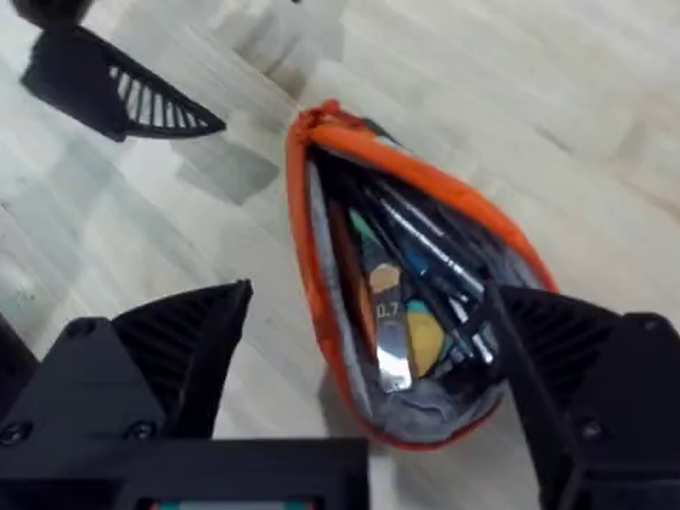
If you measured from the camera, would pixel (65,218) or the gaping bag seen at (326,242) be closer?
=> The gaping bag seen at (326,242).
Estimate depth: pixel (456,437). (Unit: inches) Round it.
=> About 11 inches.
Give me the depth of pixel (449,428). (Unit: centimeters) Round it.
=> About 28 centimeters.
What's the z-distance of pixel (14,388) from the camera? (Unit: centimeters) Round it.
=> About 41 centimeters.
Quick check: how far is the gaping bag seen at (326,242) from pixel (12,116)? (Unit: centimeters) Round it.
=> About 35 centimeters.
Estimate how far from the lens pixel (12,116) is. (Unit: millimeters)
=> About 474 millimeters.
